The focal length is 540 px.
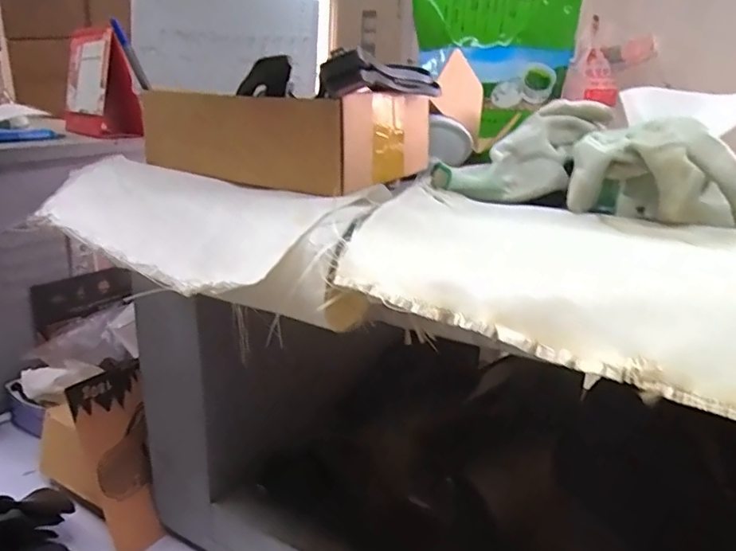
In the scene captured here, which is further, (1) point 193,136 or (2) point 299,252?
(1) point 193,136

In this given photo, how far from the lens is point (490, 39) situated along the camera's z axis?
0.738 m

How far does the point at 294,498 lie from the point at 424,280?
0.364 m

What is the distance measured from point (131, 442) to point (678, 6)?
220.4cm

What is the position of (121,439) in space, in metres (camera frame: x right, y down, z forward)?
(-0.290, 0.192, 0.634)

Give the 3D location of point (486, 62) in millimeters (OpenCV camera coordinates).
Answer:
(160, -289, 732)

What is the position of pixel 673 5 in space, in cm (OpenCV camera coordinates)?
(108.5, -95.8, 191.6)

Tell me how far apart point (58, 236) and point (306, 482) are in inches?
23.26

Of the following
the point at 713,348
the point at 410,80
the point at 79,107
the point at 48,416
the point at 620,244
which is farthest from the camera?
the point at 79,107

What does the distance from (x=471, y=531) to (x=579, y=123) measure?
419 mm

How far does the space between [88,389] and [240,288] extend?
37.1cm

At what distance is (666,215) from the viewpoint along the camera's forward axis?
0.358 metres

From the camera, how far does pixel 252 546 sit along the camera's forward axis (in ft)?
1.842

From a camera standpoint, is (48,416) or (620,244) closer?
(620,244)

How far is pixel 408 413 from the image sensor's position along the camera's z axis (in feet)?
2.503

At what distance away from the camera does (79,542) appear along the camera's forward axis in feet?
2.069

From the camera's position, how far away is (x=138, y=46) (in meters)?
0.841

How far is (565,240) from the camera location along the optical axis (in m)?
0.340

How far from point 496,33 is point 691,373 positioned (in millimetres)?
608

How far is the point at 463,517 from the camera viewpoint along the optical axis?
58.0cm

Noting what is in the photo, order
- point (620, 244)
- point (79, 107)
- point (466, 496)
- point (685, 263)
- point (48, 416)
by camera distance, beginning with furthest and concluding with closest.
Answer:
point (79, 107) → point (48, 416) → point (466, 496) → point (620, 244) → point (685, 263)

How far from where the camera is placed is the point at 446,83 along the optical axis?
59.6 centimetres

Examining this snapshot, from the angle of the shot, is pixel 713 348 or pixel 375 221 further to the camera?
pixel 375 221
